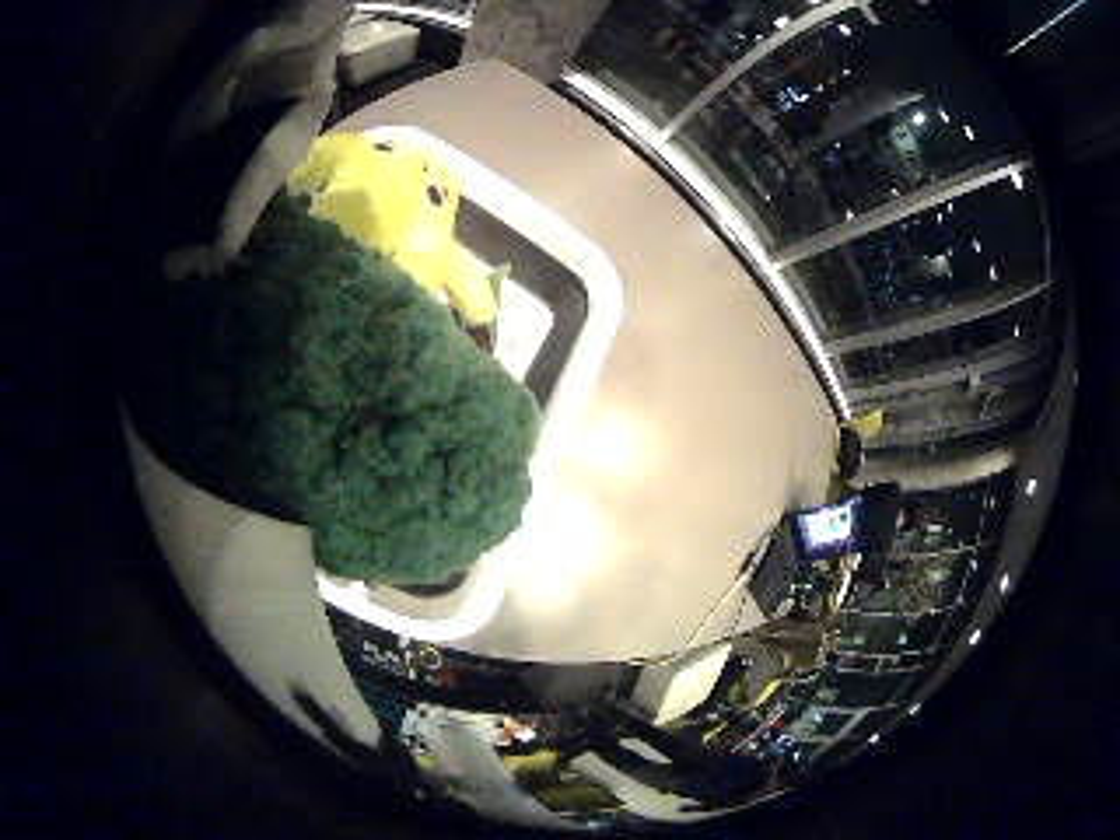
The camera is thirty-two centimetres above the work surface.
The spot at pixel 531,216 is twelve centimetres above the work surface.
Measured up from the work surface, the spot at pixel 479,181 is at twelve centimetres.
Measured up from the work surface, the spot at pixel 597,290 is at twelve centimetres.
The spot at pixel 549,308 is three centimetres above the work surface.
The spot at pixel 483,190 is eleven centimetres above the work surface.
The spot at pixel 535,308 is three centimetres above the work surface.
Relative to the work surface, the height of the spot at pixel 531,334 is three centimetres.
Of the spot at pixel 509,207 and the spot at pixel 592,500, the spot at pixel 592,500 is lower.
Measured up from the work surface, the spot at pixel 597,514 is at zero centimetres.
